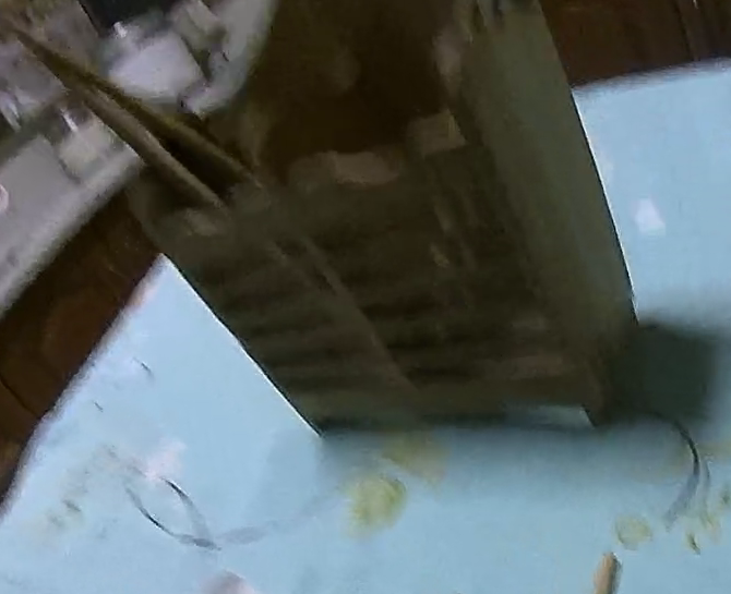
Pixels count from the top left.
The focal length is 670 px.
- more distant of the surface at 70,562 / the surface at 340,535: the surface at 70,562
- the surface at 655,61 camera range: 1.076 m
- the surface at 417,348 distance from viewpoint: 0.237 m
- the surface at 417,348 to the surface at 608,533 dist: 0.093 m
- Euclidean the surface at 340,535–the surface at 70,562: 0.201 m
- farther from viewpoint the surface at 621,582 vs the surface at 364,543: the surface at 364,543
